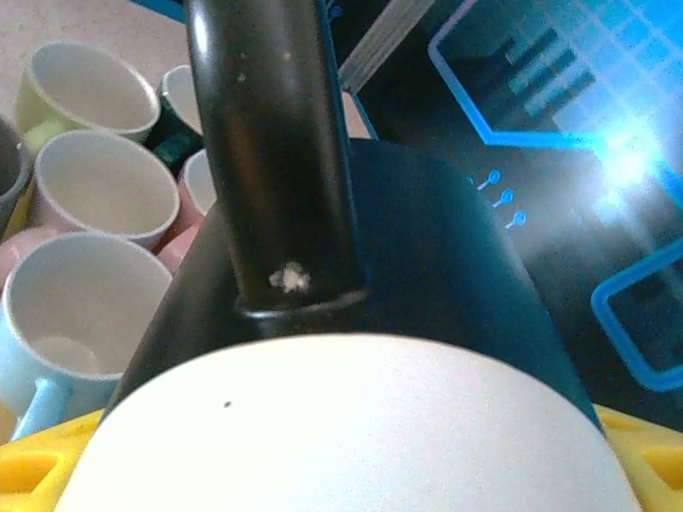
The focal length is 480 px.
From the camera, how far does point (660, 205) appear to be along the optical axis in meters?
0.527

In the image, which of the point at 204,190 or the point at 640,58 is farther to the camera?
the point at 640,58

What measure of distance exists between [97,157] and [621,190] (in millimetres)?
551

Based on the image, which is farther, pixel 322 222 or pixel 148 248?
pixel 148 248

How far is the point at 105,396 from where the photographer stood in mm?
221

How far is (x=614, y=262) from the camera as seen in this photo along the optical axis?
55.7 cm

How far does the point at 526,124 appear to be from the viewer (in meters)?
0.649

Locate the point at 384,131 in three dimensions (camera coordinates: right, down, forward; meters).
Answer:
(0.076, -0.220, 0.835)

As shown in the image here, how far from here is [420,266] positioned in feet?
0.202

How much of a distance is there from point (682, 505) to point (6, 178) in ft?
0.963

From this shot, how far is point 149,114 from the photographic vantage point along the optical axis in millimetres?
335

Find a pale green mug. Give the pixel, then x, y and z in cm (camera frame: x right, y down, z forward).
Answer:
(86,87), at (-17.9, -11.8, 33.0)

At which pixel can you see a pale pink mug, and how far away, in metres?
[103,184], 0.302 metres

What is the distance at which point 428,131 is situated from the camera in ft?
2.517

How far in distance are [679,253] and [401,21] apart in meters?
0.560

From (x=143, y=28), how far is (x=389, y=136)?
419 mm

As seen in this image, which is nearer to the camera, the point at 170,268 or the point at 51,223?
the point at 51,223

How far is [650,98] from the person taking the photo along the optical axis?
54.1 centimetres

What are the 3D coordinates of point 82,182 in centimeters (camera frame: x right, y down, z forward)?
(-16.1, -4.6, 29.4)
